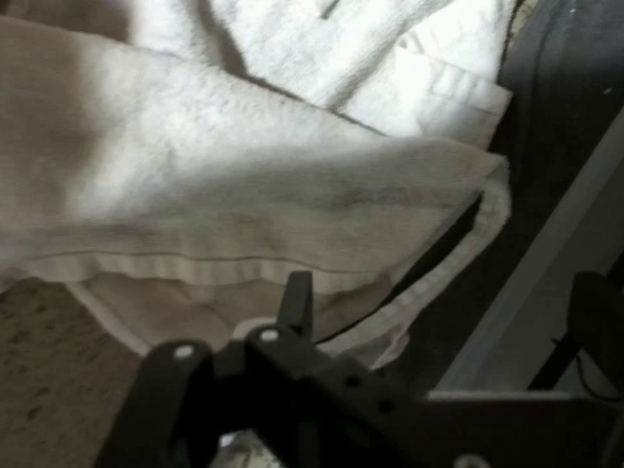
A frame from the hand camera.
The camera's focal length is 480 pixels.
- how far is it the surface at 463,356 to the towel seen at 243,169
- 6.7 inches
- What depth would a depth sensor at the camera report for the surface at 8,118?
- 9.0 inches
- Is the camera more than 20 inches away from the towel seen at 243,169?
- No
